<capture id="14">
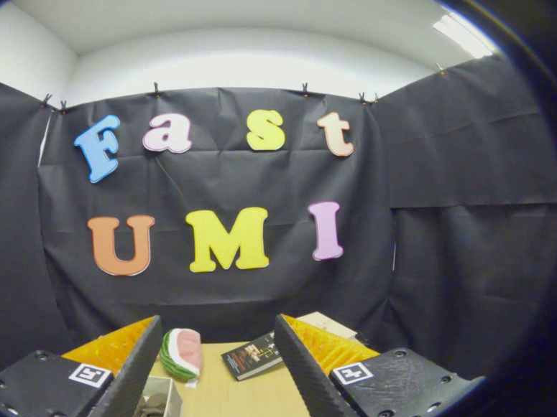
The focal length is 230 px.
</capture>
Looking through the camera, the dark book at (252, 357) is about 651 mm away.
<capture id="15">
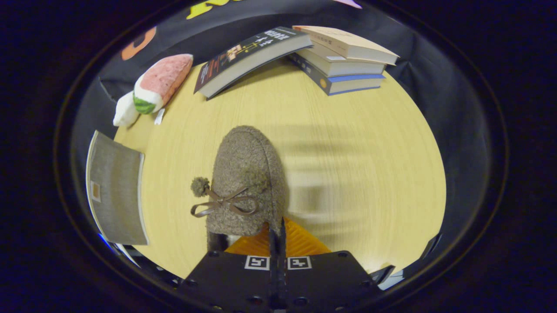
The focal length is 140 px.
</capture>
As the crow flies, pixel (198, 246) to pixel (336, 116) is 325 mm.
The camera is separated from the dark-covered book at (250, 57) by 180 mm.
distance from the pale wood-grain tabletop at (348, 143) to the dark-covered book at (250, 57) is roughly 244 mm
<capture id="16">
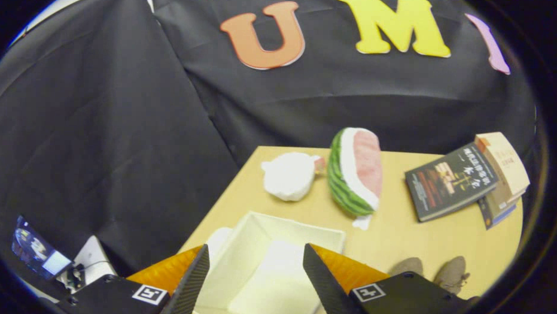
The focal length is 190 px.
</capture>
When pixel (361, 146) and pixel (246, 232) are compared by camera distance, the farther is pixel (361, 146).
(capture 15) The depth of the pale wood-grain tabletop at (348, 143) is 195 mm.
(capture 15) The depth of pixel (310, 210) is 158 mm.
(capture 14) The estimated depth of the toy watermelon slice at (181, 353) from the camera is 564 mm.
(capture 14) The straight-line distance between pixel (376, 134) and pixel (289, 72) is 714 mm.
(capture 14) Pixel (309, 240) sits 1097 mm from the camera.
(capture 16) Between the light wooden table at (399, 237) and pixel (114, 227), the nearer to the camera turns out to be the light wooden table at (399, 237).
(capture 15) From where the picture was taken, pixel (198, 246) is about 135 mm away.
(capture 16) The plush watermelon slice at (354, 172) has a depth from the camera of 426 mm.
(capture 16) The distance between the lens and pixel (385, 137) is 690 mm.
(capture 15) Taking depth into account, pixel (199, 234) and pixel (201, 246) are 23 mm apart.
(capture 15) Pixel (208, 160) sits 194 mm from the camera.
